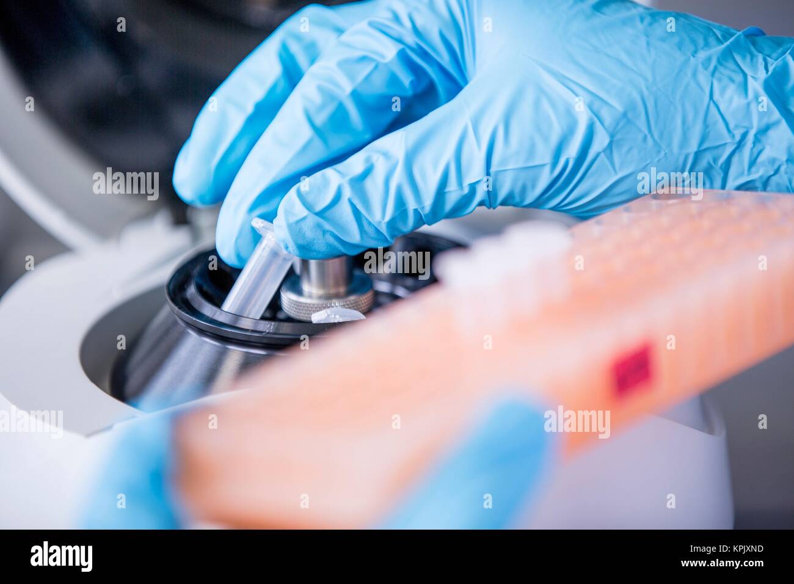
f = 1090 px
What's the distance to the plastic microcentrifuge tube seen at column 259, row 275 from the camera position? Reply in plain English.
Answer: The plastic microcentrifuge tube seen at column 259, row 275 sits about 308 mm away.
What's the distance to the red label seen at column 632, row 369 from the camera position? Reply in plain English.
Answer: The red label seen at column 632, row 369 sits about 230 mm away.
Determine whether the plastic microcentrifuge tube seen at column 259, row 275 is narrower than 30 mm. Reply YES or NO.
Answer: YES.
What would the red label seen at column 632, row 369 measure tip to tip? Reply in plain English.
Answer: close to 12 mm
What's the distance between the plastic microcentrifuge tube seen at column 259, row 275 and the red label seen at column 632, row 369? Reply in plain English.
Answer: My estimate is 120 mm.
